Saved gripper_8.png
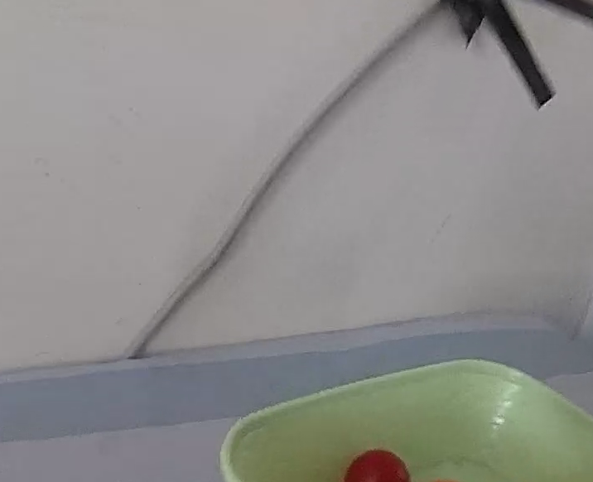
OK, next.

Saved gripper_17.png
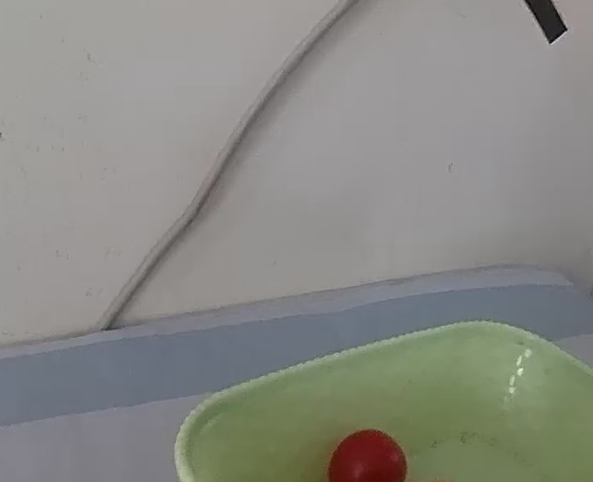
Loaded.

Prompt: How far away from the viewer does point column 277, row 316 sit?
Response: 36 centimetres

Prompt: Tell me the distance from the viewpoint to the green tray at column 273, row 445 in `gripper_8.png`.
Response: 23 centimetres

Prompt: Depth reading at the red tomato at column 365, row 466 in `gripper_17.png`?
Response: 20 centimetres

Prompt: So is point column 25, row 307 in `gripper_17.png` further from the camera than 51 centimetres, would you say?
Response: no

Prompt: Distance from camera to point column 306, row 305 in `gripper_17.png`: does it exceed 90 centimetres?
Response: no

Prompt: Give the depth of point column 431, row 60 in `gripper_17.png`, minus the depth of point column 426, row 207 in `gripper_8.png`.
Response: -7 centimetres

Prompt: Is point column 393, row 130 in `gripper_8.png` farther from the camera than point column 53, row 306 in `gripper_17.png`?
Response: yes

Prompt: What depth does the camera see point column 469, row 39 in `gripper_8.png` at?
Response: 36 centimetres

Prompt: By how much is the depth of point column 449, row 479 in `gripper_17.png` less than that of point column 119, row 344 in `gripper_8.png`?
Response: 13 centimetres

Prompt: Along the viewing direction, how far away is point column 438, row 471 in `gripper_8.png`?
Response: 28 centimetres

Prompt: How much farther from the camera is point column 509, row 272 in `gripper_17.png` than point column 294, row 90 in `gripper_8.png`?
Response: 9 centimetres

